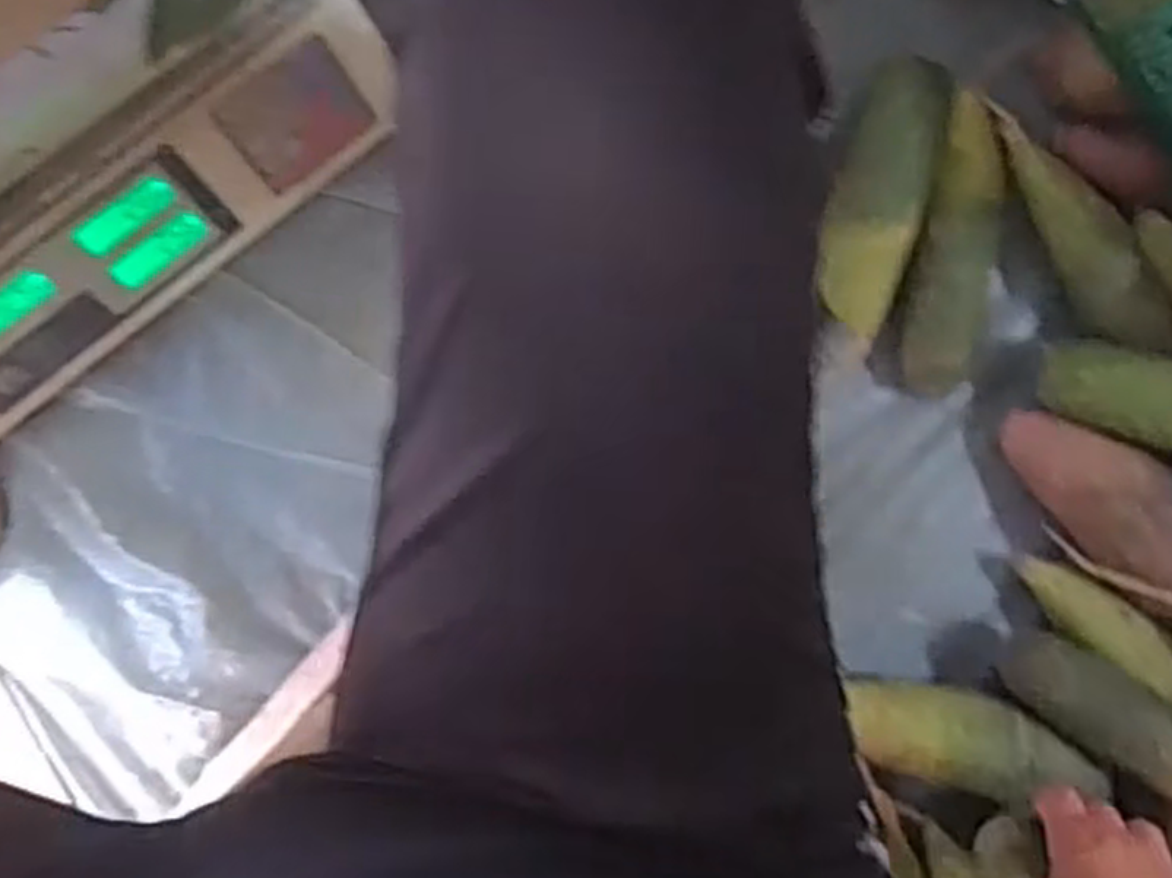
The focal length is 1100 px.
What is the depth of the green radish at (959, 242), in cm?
69.7
